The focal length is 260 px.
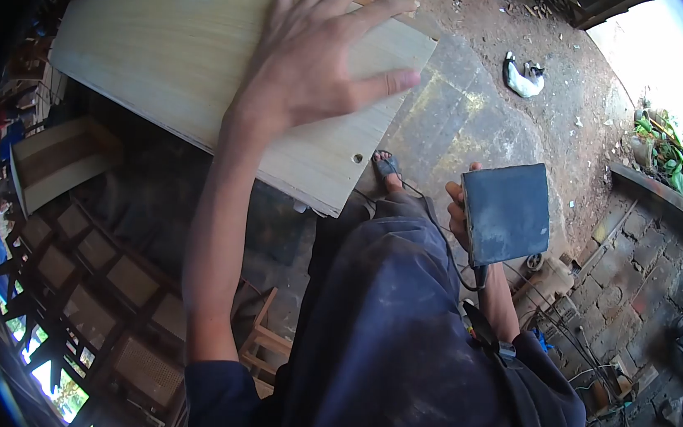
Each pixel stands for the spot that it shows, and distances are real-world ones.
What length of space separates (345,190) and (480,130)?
4.175 feet

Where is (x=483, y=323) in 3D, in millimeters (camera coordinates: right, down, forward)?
(205, 160, 303)

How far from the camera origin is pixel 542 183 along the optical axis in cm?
22.1

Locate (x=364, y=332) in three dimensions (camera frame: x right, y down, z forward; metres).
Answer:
(0.025, 0.138, 0.274)

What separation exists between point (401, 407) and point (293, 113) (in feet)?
0.846

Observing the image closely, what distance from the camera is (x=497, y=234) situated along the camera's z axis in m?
0.240

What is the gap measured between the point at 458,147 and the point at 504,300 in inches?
42.16

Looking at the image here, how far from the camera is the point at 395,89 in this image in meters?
0.167

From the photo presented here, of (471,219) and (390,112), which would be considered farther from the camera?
(471,219)

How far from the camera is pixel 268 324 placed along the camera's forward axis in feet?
6.316

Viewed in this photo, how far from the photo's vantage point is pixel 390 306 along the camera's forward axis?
323 mm

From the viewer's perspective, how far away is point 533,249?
0.762ft

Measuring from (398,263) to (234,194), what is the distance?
0.279 metres

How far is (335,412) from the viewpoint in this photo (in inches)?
7.05

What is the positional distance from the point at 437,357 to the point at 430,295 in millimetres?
144

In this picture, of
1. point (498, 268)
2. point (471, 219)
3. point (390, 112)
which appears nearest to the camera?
point (390, 112)

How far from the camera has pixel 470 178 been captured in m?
0.240

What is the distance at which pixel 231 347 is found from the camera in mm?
247

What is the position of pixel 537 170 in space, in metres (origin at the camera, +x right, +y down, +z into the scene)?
(0.220, -0.052, 0.222)

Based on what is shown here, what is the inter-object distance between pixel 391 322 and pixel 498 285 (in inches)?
8.11

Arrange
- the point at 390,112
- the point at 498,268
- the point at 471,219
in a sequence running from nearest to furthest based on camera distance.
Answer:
the point at 390,112 → the point at 471,219 → the point at 498,268
